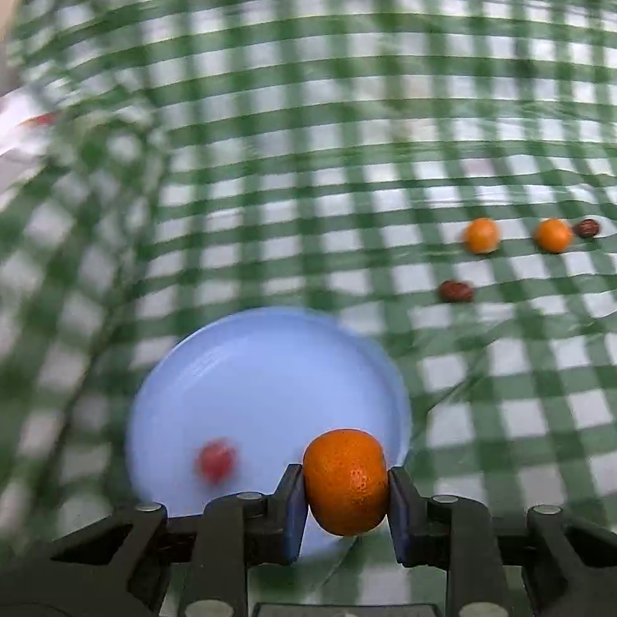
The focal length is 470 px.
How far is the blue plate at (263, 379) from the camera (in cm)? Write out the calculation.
Actual size ≈ 20.3 cm
Opposite edges: (127, 435), (396, 370)
Size in the image = √((396 − 127)² + (435 − 370)²) = 277 px
Distance from the camera = focal length × actual size ÷ size in the image = 470 × 20.3 ÷ 277 = 34.4 cm
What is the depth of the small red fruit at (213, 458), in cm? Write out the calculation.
Actual size ≈ 2.5 cm
Opposite edges: (203, 447), (229, 474)
Size in the image = √((229 − 203)² + (474 − 447)²) = 37 px
Distance from the camera = focal length × actual size ÷ size in the image = 470 × 2.5 ÷ 37 = 31.8 cm
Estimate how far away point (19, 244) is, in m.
0.286
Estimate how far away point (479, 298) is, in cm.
41.7
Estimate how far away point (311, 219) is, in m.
0.479
